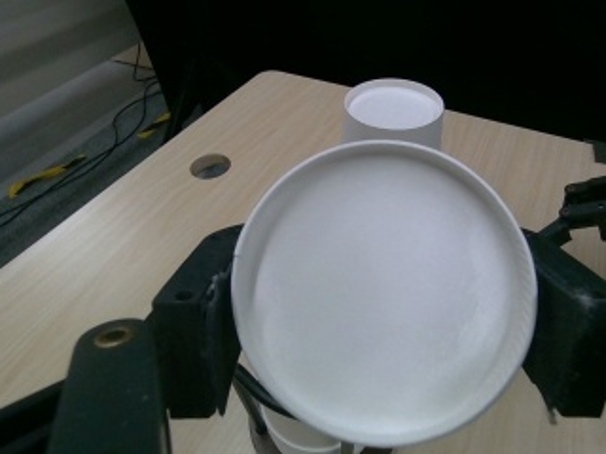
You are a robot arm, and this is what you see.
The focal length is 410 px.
From this vantage point, how far off is the surface at (x=190, y=76)?
Answer: The surface at (x=190, y=76) sits 135.7 cm from the camera.
How far into the scene is the surface at (x=35, y=279), counting from the camera?
Answer: In camera coordinates, the surface at (x=35, y=279) has a depth of 40.6 cm.
Can you tell me which is farther away, the surface at (x=491, y=333) or the surface at (x=167, y=154)?
Answer: Depth comparison of the surface at (x=491, y=333) and the surface at (x=167, y=154): the farther is the surface at (x=167, y=154).
how far apart the surface at (x=167, y=154) and the surface at (x=491, y=333)
Answer: Measured in 3D, the distance from the surface at (x=167, y=154) to the surface at (x=491, y=333) is 51.7 cm.
Which is further off, the surface at (x=44, y=139) or the surface at (x=97, y=239)?
Answer: Of the surface at (x=44, y=139) and the surface at (x=97, y=239), the one sitting further away is the surface at (x=44, y=139).
Work out how far the surface at (x=303, y=309) is from the camera's viewpoint.
Answer: The depth of the surface at (x=303, y=309) is 8.2 cm.
